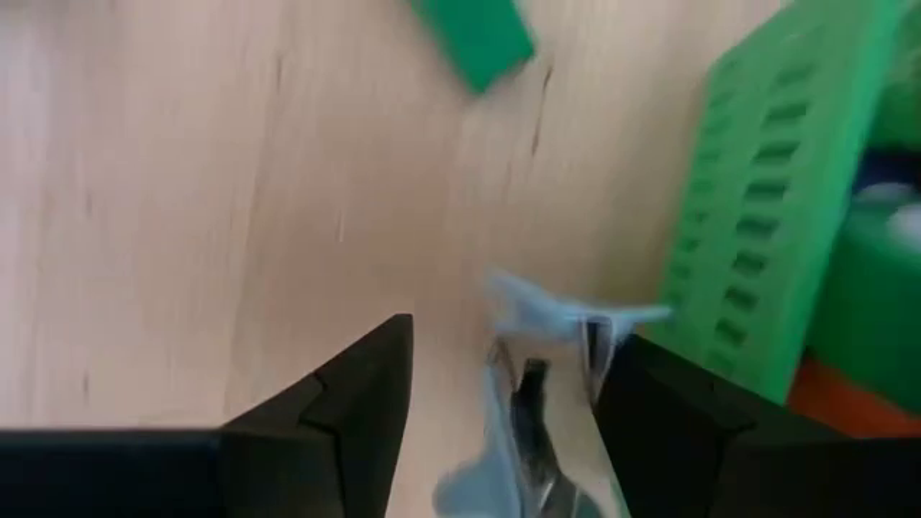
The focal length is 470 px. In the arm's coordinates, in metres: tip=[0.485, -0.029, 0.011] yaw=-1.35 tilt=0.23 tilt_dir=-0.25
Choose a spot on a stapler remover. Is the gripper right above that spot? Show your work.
Stapler remover: at (540, 389)
Where the gripper would land: (490, 316)
Error right in the image: about 0.014 m
Error up in the image: about -0.021 m
Image right, in the arm's axes = (cos(yaw), sin(yaw)) = (cos(-1.35), sin(-1.35)) = (0.219, -0.976)
Image up, in the arm's axes = (-sin(yaw), cos(yaw)) = (0.976, 0.219)
Move = error right * image right + error up * image up = 0.014 * (0.219, -0.976) + (-0.021) * (0.976, 0.219) = (-0.017, -0.018) m
Target = tip + move = (0.485, -0.029) + (-0.017, -0.018) = (0.468, -0.047) m
Distance to move = sqrt((-0.017)^2 + (-0.018)^2) = 0.025 m
Lined up (within 0.02 m)? 0.025 >= 0.02, so no
